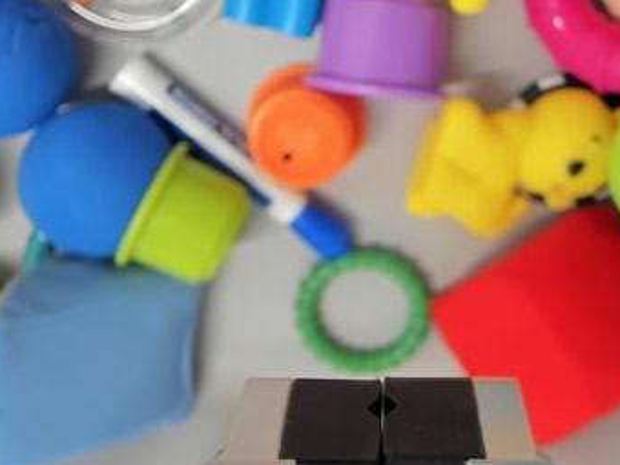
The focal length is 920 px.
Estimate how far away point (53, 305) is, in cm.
36.1
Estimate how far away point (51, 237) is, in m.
0.365
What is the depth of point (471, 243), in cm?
42.2
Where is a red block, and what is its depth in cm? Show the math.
Position in the image: (573, 316)
Edge pixels: (516, 251), (619, 406)
Span in the image = √((619 − 516)² + (406 − 251)²) = 186 px
Physical span ≈ 7.3 cm
Distance from the camera = focal length × physical span / span in the image = 920 × 7.3 / 186 = 36.1 cm
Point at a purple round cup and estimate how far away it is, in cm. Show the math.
Position in the image: (387, 37)
Edge pixels: (322, 37), (447, 50)
Span in the image = √((447 − 322)² + (50 − 37)²) = 126 px
Physical span ≈ 4.9 cm
Distance from the camera = focal length × physical span / span in the image = 920 × 4.9 / 126 = 35.8 cm
